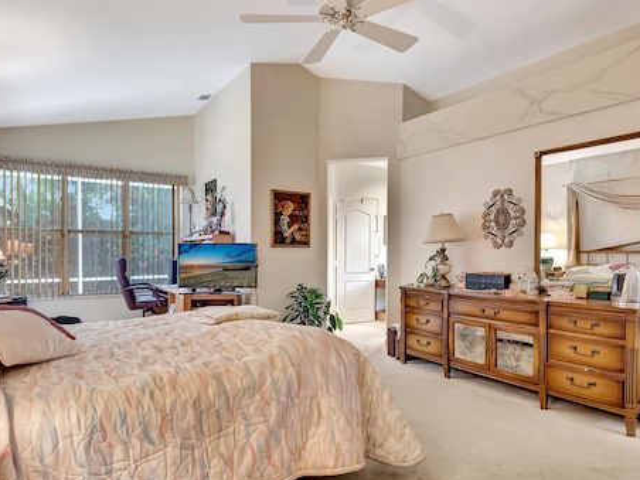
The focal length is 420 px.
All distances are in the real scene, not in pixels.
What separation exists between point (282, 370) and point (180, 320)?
0.97 m

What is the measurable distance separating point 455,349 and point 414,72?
3.02m

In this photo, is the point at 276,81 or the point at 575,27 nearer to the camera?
the point at 575,27

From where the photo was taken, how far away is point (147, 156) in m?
6.10

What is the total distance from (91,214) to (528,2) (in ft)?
17.9

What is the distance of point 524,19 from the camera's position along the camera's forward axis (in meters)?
3.71

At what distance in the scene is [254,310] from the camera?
259 cm

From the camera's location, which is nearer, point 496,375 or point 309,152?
point 496,375

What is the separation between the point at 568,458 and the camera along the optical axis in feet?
8.01

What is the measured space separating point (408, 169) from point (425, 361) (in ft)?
7.09

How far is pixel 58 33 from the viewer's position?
315 centimetres

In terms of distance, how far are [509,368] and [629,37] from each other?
114 inches

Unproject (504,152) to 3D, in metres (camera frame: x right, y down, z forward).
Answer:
(1.71, -0.81, 4.08)

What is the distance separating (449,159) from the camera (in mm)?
4531

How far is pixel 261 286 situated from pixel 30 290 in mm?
3027

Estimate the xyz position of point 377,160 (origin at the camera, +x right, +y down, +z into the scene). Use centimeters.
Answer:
(70, -98, 533)

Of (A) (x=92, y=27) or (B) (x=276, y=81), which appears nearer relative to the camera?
(A) (x=92, y=27)

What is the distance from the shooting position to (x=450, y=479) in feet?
7.07

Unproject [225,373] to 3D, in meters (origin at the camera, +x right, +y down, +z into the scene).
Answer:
(-0.39, 0.56, 1.70)

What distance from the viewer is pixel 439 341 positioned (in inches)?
159

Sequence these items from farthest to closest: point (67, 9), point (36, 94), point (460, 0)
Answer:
point (36, 94)
point (460, 0)
point (67, 9)

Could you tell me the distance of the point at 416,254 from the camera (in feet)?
16.0

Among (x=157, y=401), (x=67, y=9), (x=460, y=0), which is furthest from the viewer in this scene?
(x=460, y=0)
